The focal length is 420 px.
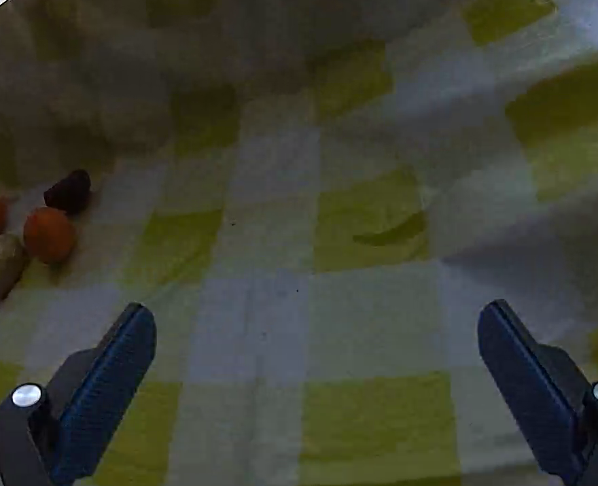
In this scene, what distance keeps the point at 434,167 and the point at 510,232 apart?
0.188 ft

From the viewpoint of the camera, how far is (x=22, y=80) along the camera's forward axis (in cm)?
28.1

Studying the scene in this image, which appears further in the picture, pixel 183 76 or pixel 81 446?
pixel 183 76

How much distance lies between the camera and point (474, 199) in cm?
17.9

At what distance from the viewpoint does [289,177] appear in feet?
0.82

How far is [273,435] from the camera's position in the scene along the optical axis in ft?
0.49

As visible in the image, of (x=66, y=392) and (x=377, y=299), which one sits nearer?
(x=66, y=392)

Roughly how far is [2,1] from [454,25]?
411 mm

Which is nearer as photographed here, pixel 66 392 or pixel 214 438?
pixel 66 392

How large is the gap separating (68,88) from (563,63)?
343mm

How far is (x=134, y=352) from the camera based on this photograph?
0.320 ft

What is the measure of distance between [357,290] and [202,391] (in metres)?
0.08

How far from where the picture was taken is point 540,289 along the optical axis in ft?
0.49

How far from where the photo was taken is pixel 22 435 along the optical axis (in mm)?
57

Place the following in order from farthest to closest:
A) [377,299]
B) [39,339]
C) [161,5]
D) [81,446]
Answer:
[161,5], [39,339], [377,299], [81,446]

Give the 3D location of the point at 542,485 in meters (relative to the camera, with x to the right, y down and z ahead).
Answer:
(0.081, 0.087, 0.109)

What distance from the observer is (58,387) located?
0.246 ft

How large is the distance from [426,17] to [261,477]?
0.27 m

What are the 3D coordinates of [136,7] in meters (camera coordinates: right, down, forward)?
(-0.125, -0.173, 0.263)

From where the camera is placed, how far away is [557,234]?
0.14 meters

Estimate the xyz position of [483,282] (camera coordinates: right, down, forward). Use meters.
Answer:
(0.079, 0.018, 0.168)

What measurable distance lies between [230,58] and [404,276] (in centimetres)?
20.4

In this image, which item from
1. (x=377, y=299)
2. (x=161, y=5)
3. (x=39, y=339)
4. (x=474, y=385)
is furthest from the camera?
(x=161, y=5)
